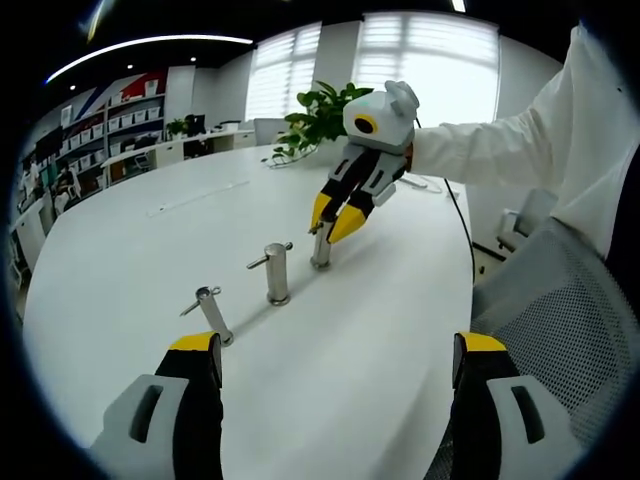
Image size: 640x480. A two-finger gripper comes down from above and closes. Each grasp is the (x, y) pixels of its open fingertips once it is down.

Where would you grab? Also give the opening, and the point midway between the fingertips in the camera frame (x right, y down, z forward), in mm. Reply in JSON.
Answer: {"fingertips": [[235, 291], [298, 267]], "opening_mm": 70, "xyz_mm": [-62, 34, 194]}

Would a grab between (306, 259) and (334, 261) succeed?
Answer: Yes

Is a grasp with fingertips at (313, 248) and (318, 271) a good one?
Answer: Yes

